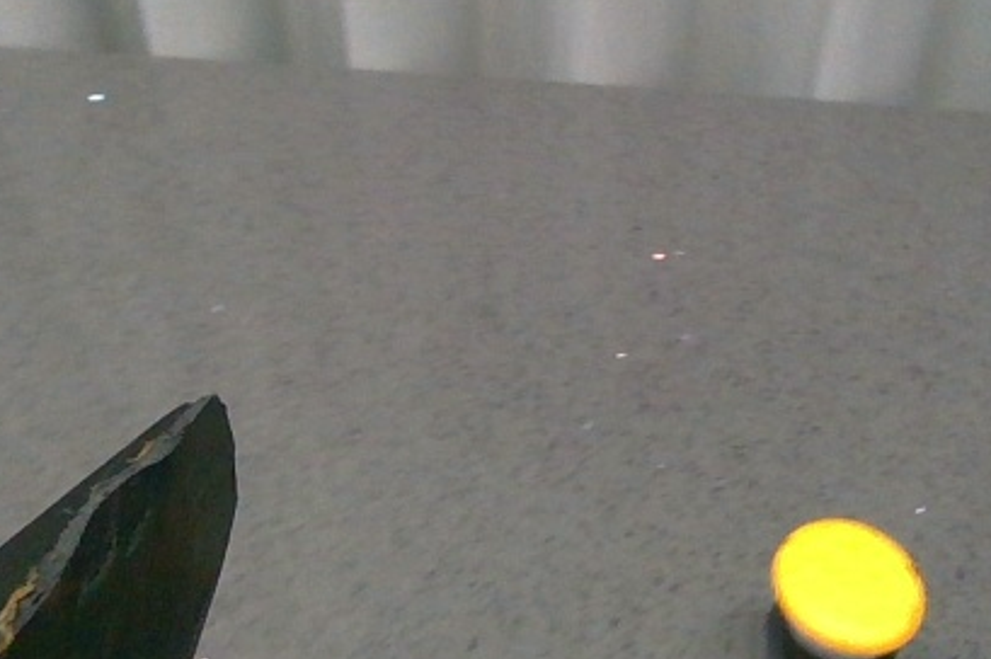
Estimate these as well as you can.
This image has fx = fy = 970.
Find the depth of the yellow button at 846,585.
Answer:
24.4 centimetres
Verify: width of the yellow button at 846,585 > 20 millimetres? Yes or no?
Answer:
Yes
